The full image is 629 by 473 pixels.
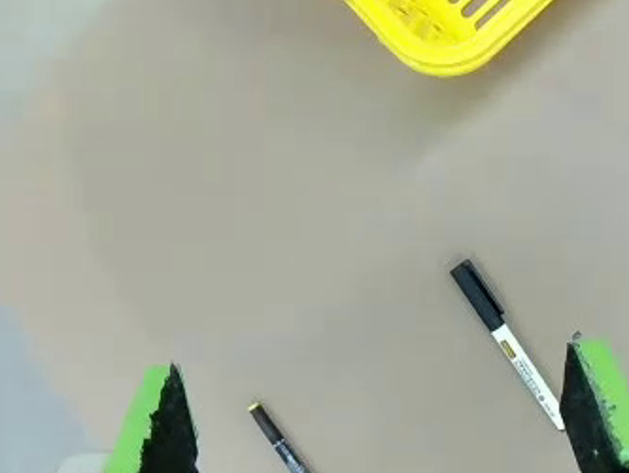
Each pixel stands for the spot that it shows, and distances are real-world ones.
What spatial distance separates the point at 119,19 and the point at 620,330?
452mm

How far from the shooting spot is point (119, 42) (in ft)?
1.738

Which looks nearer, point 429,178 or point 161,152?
point 429,178

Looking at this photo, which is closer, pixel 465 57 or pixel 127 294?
pixel 465 57

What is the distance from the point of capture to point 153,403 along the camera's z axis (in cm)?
12.7

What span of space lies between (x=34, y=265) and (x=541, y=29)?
45.9 centimetres

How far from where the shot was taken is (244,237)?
507 mm

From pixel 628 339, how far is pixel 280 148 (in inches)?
11.05

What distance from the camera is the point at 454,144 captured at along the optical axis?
0.454 meters

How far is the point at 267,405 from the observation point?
512mm

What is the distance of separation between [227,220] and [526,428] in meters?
0.265

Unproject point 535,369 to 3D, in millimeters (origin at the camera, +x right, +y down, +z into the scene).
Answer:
(150, 94, 448)

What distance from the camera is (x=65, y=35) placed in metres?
1.584

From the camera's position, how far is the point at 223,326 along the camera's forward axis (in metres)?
0.518

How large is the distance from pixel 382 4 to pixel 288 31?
0.737 feet

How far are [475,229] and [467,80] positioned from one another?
102 mm

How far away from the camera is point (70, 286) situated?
56.2 cm

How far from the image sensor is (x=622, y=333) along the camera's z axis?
0.428m

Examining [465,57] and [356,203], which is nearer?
[465,57]

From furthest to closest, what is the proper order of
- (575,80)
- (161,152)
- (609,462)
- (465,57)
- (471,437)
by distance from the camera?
(161,152) > (471,437) > (575,80) > (465,57) > (609,462)

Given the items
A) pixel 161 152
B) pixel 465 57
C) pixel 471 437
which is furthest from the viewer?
pixel 161 152

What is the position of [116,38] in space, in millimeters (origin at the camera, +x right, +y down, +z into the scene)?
(-166, -159, 531)

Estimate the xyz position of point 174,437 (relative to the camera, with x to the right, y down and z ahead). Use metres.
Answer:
(-0.028, 0.041, 0.132)
